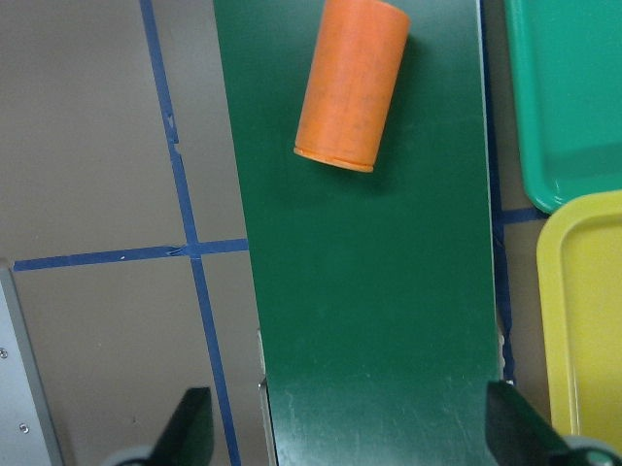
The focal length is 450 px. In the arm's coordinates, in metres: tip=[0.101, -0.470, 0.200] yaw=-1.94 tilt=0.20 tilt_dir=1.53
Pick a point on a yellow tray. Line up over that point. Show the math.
Yellow tray: pixel (579, 243)
Where the gripper would land: (370, 295)
Offset right in the picture ≈ 0.142 m
Offset up in the picture ≈ 0.024 m
Picture right, in the arm's axes = (cos(yaw), sin(yaw)) = (cos(-1.94), sin(-1.94)) = (-0.361, -0.933)
Picture up, in the arm's axes = (-sin(yaw), cos(yaw)) = (0.933, -0.361)
Move = offset right × picture right + offset up × picture up = 0.142 × (-0.361, -0.933) + 0.024 × (0.933, -0.361) = (-0.029, -0.141) m
Goal = tip + move = (0.101, -0.470) + (-0.029, -0.141) = (0.072, -0.611) m
Length of the move = √((-0.029)² + (-0.141)²) = 0.144 m
Lined up before the move (within 0.02 m)? 0.144 ≥ 0.02, so no
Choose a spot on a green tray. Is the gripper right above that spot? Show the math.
Green tray: pixel (565, 41)
Where the gripper would land: (370, 295)
Offset right in the picture ≈ 0.122 m
Offset up in the picture ≈ 0.159 m
Picture right, in the arm's axes = (cos(yaw), sin(yaw)) = (cos(-1.94), sin(-1.94)) = (-0.361, -0.933)
Picture up, in the arm's axes = (-sin(yaw), cos(yaw)) = (0.933, -0.361)
Move = offset right × picture right + offset up × picture up = 0.122 × (-0.361, -0.933) + 0.159 × (0.933, -0.361) = (0.104, -0.171) m
Goal = tip + move = (0.101, -0.470) + (0.104, -0.171) = (0.205, -0.641) m
Length of the move = √(0.104² + (-0.171)²) = 0.200 m
Lined up (within 0.02 m)? 0.200 ≥ 0.02, so no
